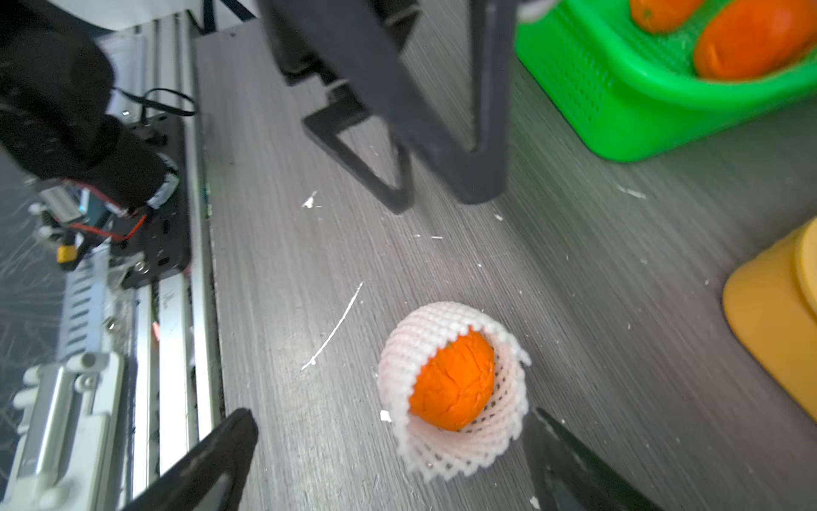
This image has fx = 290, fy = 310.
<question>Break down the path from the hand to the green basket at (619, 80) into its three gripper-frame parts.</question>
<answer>The fingertips need to go 15.4cm to the right, 10.2cm up and 16.5cm forward.</answer>
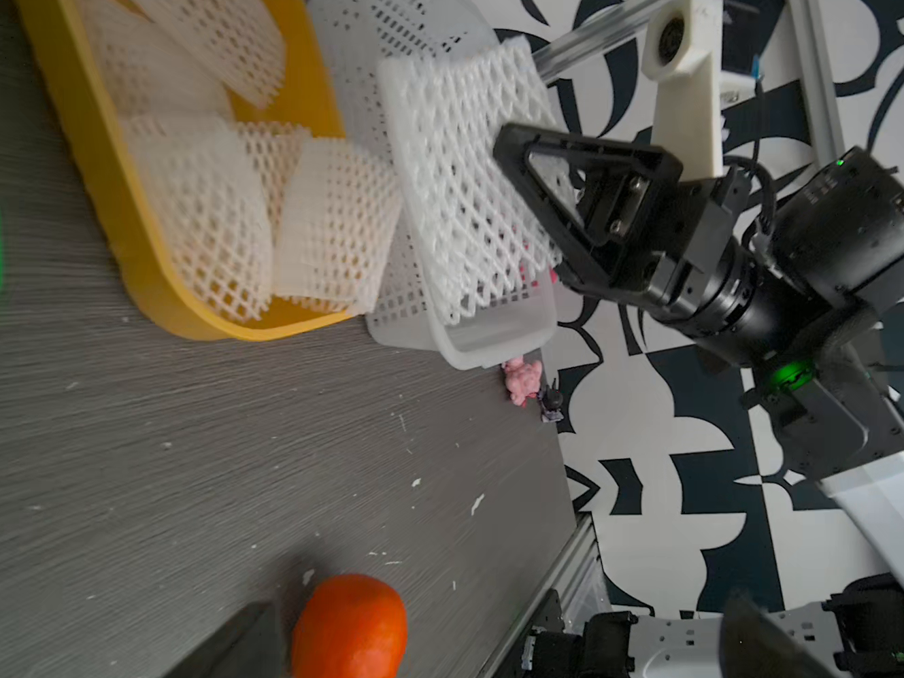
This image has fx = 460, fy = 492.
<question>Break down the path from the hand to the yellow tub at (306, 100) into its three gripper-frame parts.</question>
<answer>The fingertips need to go 13.0cm to the left, 10.4cm up and 31.4cm forward.</answer>
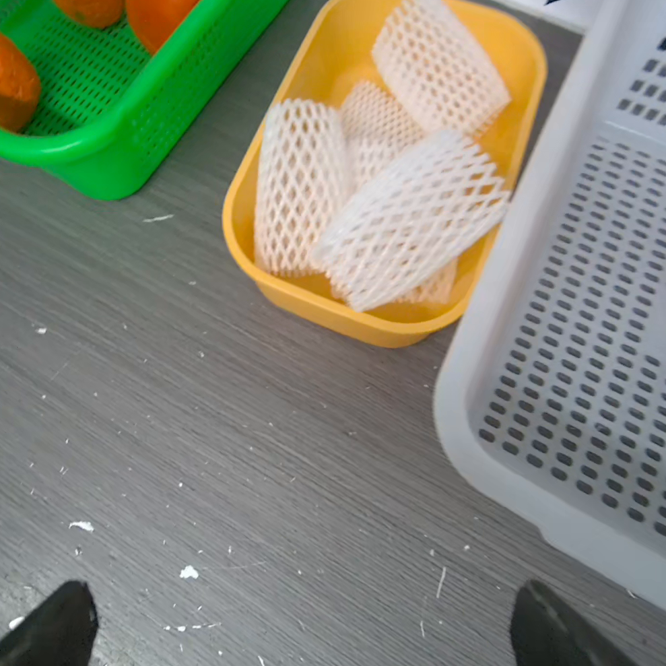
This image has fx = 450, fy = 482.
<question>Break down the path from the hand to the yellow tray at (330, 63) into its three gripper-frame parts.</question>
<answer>The fingertips need to go 1.4cm to the right, 11.3cm up and 34.6cm forward.</answer>
